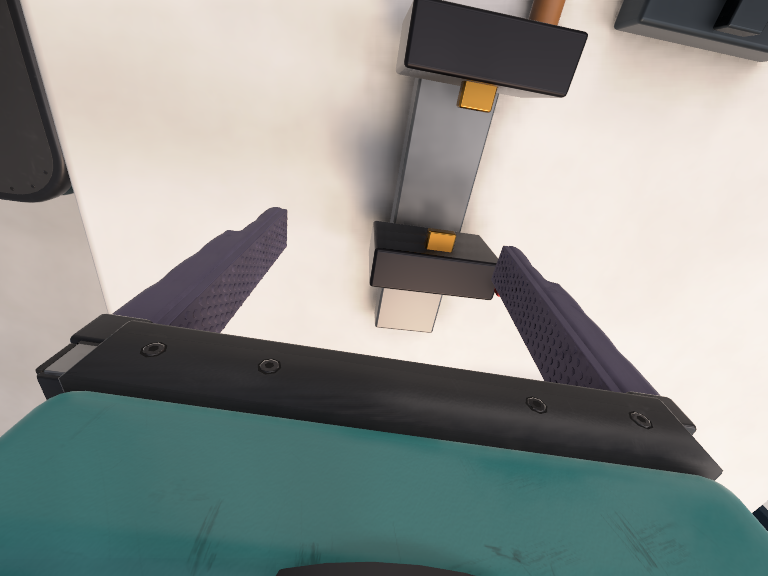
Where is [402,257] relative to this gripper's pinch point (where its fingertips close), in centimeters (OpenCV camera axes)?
(0.9, 0.1, 6.7)

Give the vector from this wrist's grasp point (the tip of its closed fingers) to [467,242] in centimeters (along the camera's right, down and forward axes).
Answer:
(7.2, -1.7, 11.0)

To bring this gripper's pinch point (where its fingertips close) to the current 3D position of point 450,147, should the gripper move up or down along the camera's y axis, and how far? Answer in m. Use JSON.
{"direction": "up", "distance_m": 0.100}

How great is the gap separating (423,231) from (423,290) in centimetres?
6.6

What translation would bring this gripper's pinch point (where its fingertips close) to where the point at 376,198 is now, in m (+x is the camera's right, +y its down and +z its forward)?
(-0.014, -0.068, 0.148)

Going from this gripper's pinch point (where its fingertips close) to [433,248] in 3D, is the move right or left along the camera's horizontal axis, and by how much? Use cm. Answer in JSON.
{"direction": "right", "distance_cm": 3.6}

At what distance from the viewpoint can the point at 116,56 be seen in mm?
286

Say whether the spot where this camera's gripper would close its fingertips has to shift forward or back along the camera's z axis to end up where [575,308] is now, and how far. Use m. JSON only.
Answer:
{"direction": "back", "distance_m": 0.063}

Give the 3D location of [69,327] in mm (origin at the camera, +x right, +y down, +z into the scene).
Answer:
(-1187, 149, 1280)

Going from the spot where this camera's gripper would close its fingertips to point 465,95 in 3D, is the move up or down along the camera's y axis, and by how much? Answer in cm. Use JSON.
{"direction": "up", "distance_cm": 10.5}

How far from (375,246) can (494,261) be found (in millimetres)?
101

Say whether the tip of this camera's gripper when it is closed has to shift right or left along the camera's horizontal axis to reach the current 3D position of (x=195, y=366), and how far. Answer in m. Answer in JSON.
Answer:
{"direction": "left", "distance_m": 0.044}

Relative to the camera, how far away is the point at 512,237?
38.3cm

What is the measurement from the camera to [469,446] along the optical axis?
0.063 meters

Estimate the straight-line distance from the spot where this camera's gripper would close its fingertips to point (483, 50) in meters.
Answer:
0.132

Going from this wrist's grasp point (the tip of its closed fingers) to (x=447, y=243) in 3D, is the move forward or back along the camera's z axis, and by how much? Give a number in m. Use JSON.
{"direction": "forward", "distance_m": 0.077}

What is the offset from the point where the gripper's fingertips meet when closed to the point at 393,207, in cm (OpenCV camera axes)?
(0.4, -5.7, 14.2)

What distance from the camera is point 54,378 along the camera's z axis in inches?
2.92

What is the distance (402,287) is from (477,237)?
0.337 feet

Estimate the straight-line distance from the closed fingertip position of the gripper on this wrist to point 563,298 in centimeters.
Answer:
9.8
